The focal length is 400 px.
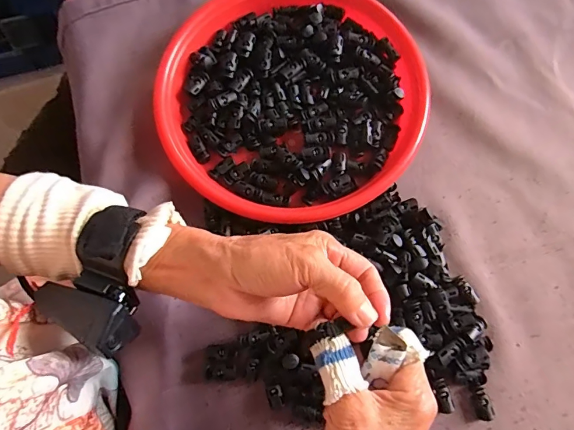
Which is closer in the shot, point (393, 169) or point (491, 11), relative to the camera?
point (393, 169)

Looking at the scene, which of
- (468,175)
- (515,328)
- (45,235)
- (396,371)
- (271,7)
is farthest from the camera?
(271,7)

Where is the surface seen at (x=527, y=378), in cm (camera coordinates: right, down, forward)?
(20.7, 14.0, 33.6)

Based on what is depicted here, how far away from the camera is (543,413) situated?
329 millimetres

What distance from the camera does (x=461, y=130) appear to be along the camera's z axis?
39.3 centimetres

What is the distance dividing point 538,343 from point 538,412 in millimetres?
57

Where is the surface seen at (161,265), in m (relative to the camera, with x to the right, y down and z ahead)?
(-0.084, 0.034, 0.270)

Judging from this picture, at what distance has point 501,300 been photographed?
1.158ft

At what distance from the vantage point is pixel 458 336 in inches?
13.03

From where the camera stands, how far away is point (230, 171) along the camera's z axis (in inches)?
15.07

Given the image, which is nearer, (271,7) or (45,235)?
(45,235)

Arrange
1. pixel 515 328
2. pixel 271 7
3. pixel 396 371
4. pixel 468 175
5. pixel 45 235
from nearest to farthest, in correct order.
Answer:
pixel 396 371
pixel 45 235
pixel 515 328
pixel 468 175
pixel 271 7

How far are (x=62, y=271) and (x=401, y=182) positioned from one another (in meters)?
0.294

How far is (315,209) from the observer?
1.154 ft

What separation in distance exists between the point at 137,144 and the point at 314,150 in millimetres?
175

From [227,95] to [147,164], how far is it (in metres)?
0.102

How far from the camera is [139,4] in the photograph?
445 mm

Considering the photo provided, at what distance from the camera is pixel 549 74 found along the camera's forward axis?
1.322 ft

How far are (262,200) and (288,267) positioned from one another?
0.143 metres

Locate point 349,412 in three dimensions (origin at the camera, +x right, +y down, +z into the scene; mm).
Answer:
(35, 111, 223)

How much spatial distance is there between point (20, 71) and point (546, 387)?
3.228 ft

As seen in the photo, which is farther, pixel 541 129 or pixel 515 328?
pixel 541 129

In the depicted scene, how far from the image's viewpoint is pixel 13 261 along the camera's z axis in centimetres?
28.5
